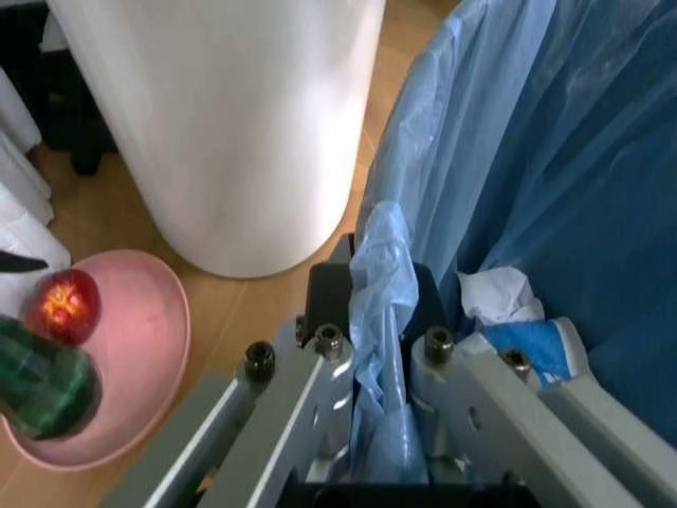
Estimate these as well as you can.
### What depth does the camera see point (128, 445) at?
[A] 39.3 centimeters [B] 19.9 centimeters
A

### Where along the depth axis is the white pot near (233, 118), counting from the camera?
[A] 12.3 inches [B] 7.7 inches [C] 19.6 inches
A

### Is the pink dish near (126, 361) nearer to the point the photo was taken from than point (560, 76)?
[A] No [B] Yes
A

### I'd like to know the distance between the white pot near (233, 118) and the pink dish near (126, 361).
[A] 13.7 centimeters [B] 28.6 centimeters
B

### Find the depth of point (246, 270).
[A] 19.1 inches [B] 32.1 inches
A

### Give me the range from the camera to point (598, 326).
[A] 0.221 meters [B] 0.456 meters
A

